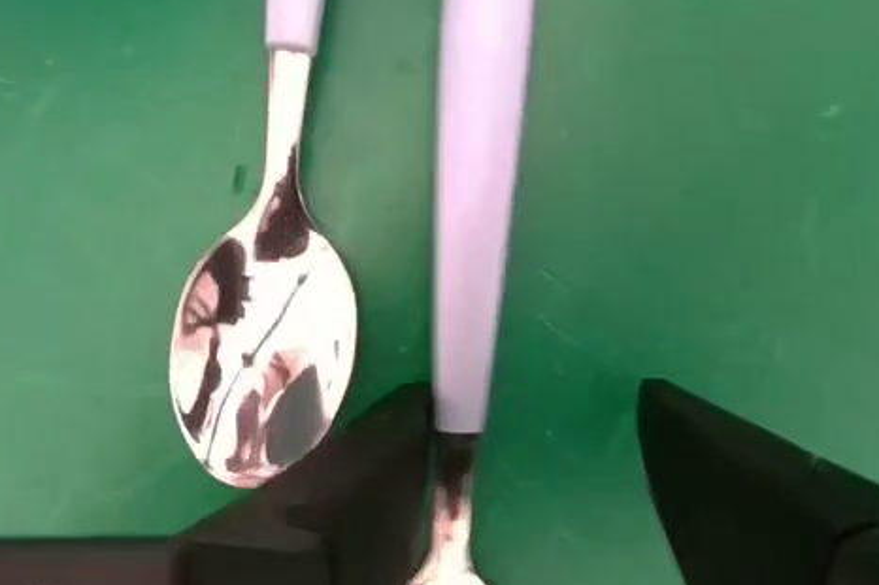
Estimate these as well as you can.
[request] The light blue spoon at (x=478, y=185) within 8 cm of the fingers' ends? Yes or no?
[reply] yes
